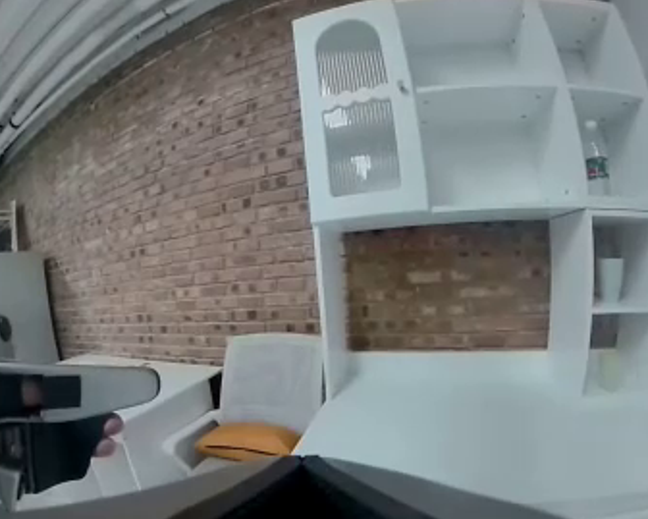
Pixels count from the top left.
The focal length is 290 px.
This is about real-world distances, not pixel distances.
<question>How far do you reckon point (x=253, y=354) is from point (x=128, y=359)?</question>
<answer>871 mm</answer>
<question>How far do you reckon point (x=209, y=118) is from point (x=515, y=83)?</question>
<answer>1173 mm</answer>
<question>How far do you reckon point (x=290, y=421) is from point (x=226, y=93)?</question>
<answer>1421 mm</answer>
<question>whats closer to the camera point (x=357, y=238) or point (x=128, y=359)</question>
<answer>point (x=357, y=238)</answer>
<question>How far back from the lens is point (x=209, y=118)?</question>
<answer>1251 mm</answer>
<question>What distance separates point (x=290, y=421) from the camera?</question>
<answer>988 mm</answer>
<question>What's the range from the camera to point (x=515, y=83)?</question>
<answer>658 mm</answer>
